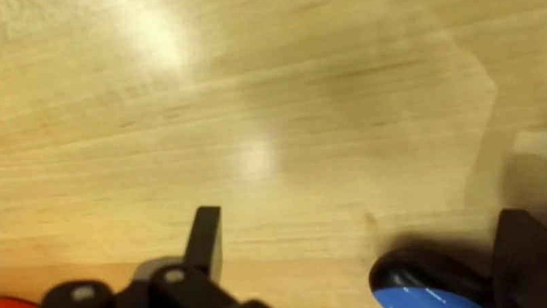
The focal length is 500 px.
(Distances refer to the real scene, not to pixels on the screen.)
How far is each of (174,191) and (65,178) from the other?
0.058 m

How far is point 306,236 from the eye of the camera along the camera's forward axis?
0.222 meters

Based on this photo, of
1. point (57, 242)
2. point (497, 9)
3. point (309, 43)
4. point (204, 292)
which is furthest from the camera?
point (57, 242)

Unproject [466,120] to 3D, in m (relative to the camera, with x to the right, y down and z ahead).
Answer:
(0.063, -0.011, 0.166)

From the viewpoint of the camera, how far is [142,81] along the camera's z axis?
0.620 feet

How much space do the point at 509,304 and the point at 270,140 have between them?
102 millimetres

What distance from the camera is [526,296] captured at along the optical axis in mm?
140

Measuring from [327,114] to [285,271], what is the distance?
0.317ft

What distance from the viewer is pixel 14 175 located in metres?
0.250

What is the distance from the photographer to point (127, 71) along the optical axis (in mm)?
188

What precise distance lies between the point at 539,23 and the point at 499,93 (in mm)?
24

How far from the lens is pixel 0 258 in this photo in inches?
12.35

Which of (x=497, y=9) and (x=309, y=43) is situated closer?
(x=497, y=9)

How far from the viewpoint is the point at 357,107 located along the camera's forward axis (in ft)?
0.568

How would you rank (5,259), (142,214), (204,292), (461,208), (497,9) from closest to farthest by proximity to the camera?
(204,292)
(497,9)
(461,208)
(142,214)
(5,259)

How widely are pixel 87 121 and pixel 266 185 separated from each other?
0.264ft

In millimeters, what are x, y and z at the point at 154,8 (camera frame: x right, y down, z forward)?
(-39, -48, 167)

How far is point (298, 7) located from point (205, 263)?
8.3 cm

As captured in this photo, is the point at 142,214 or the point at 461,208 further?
the point at 142,214

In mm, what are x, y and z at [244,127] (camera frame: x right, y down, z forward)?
(-11, -10, 192)

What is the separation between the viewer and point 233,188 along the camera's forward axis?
21.4 cm

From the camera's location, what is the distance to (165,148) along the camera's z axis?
0.209 m
